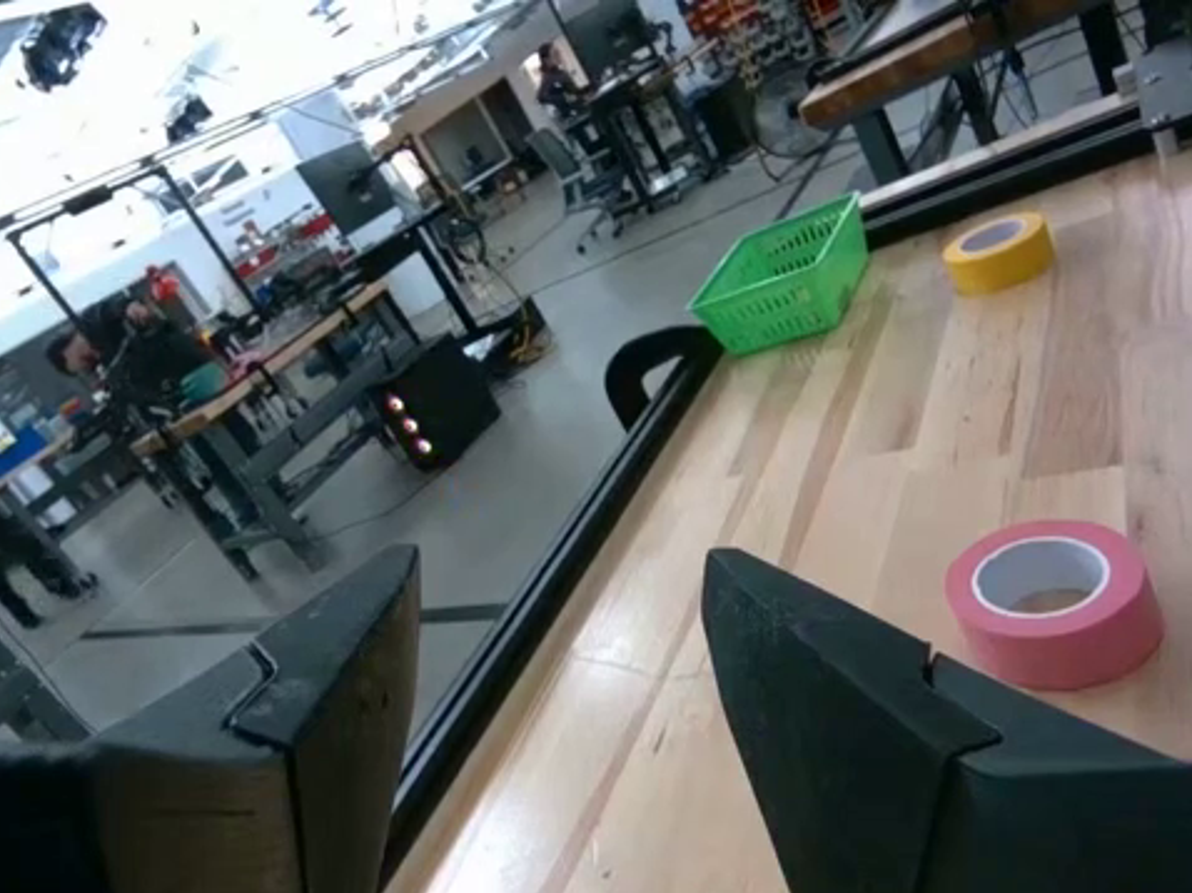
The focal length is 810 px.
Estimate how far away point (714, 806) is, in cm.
30.2
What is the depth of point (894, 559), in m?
0.36
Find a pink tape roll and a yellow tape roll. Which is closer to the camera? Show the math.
Pink tape roll: at (1051, 589), depth ≈ 29.7 cm
Yellow tape roll: at (1001, 253), depth ≈ 48.8 cm
Compare the depths: 29.7 < 48.8
Closer to the camera: pink tape roll
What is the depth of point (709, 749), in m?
0.33
